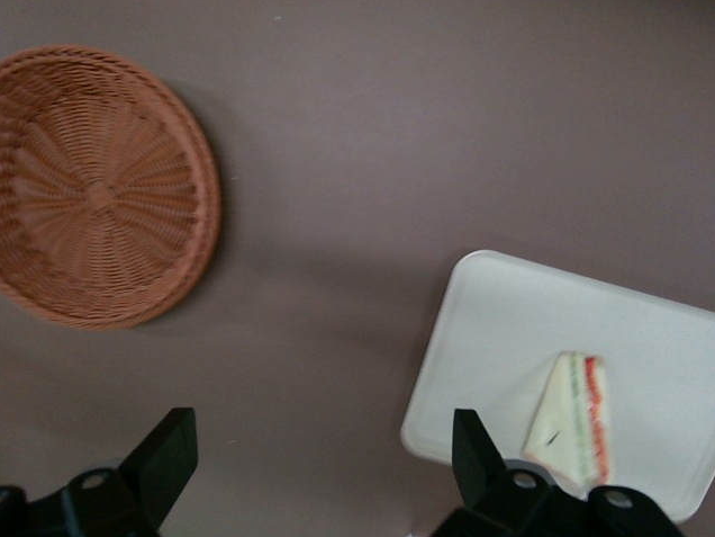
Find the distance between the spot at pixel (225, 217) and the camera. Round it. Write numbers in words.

fifty centimetres

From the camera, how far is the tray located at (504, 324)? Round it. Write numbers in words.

fifty centimetres

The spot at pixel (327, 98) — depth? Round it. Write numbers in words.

forty-seven centimetres

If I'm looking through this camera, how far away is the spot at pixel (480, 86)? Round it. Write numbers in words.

forty-six centimetres

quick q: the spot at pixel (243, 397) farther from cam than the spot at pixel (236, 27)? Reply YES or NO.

YES

